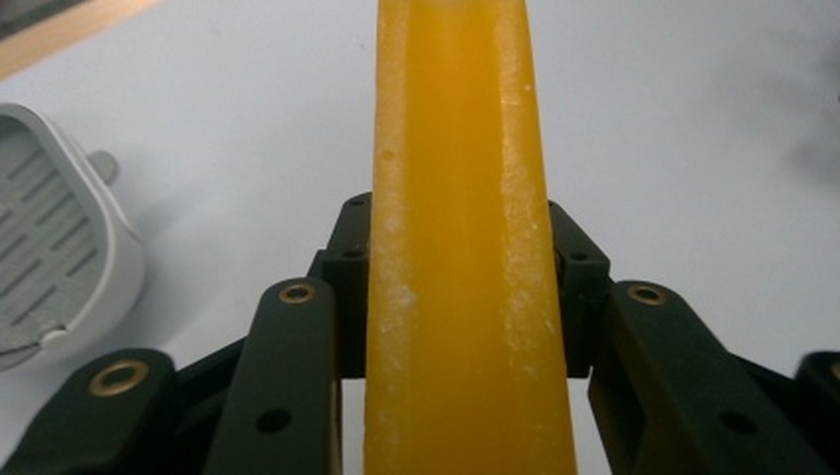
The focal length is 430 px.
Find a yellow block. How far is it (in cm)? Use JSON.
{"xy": [468, 402], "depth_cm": 6.8}
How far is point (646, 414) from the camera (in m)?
0.061
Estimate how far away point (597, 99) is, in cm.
27.8
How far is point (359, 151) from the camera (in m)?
0.258
